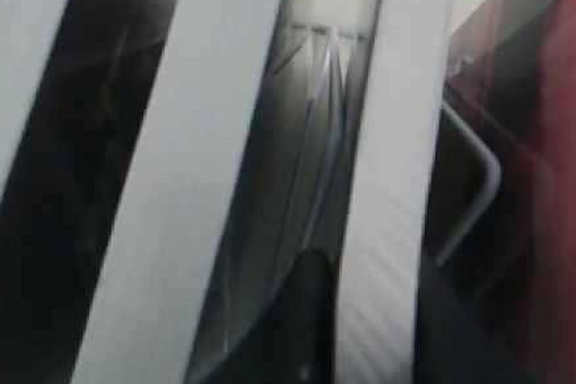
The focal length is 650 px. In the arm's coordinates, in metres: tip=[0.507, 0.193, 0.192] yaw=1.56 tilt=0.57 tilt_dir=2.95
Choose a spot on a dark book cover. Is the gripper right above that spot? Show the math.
Dark book cover: pixel (28, 305)
Spot straight below the gripper: (363, 295)
Offset right in the picture ≈ -0.060 m
Offset up in the picture ≈ -0.003 m
Picture right, in the arm's axes = (cos(yaw), sin(yaw)) = (cos(1.56), sin(1.56)) = (0.011, 1.000)
Picture up, in the arm's axes = (-sin(yaw), cos(yaw)) = (-1.000, 0.011)
Move = offset right × picture right + offset up × picture up = -0.060 × (0.011, 1.000) + (-0.003) × (-1.000, 0.011) = (0.002, -0.060) m
Target = tip + move = (0.507, 0.193) + (0.002, -0.060) = (0.509, 0.133) m
Distance to move = √(0.002² + (-0.060)²) = 0.060 m
Lined up (within 0.02 m)? 0.060 ≥ 0.02, so no
